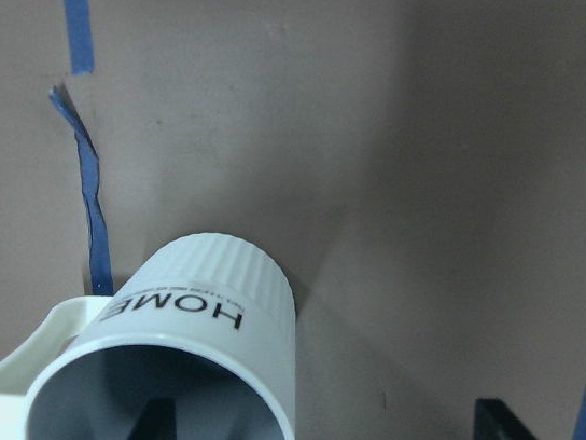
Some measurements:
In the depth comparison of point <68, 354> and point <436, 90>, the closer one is point <68, 354>.
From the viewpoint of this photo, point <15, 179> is 0.226 m away.
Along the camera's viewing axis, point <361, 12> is 0.201 m out.
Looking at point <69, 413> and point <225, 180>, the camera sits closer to point <69, 413>.
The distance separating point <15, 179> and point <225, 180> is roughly 0.097 m.
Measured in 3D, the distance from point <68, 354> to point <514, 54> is 0.195 m.
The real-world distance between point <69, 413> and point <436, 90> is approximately 0.185 m.
